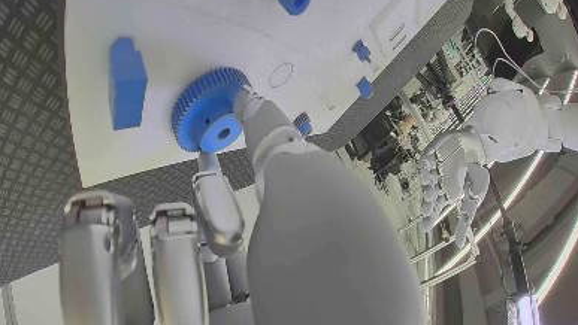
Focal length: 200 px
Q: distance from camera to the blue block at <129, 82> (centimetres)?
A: 6.1 centimetres.
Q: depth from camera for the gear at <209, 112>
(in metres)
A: 0.123 metres.
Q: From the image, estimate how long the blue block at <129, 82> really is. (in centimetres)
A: 3.2 centimetres.
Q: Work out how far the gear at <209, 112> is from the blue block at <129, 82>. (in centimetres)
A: 6.5 centimetres.
